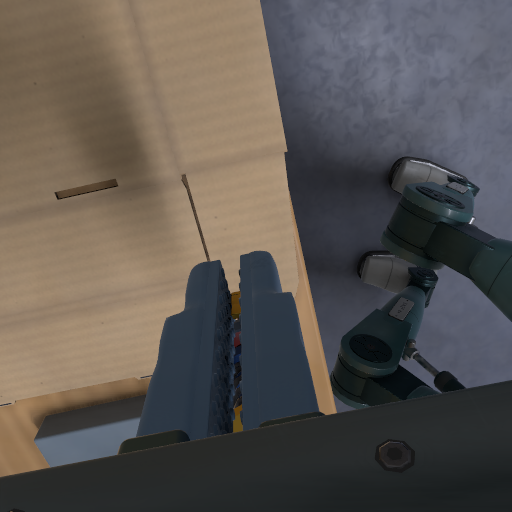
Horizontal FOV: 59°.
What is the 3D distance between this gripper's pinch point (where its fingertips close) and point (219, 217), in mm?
126

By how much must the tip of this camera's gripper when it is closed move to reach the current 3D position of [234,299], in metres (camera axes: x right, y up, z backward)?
(-0.001, -0.006, 0.002)

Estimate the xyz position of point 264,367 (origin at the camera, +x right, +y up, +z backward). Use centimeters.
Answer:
(0.2, -2.3, -9.4)

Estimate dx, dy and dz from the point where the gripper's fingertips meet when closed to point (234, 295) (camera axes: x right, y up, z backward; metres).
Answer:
(-0.001, -0.004, 0.000)

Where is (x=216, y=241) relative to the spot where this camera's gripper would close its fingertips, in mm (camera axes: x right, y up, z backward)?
(-18, 18, -127)

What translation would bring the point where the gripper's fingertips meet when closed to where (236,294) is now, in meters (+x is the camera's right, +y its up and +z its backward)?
(0.000, -0.004, -0.001)

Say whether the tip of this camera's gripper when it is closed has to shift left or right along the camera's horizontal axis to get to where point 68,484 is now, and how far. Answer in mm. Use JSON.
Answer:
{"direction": "left", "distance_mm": 19}

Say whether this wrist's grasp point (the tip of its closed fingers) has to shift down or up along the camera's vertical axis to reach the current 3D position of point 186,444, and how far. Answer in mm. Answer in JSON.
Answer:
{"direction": "down", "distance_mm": 18}

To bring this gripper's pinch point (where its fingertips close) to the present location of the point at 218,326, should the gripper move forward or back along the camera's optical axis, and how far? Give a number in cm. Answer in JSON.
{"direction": "back", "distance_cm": 3.4}

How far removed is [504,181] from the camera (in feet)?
3.66

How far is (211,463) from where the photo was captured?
6.1 centimetres

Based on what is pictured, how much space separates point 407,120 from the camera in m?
1.04

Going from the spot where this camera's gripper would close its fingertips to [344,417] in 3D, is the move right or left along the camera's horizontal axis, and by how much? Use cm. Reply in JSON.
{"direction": "right", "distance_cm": 1.9}

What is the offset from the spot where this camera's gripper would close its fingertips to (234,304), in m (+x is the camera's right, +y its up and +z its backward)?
(-0.001, -0.007, 0.005)

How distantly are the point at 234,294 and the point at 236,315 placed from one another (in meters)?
0.01

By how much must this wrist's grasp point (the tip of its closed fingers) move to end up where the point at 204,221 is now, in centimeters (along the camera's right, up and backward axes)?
(-2.5, 3.0, -12.1)

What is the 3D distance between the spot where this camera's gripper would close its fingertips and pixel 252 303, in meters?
0.04

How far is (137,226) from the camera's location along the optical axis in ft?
0.90
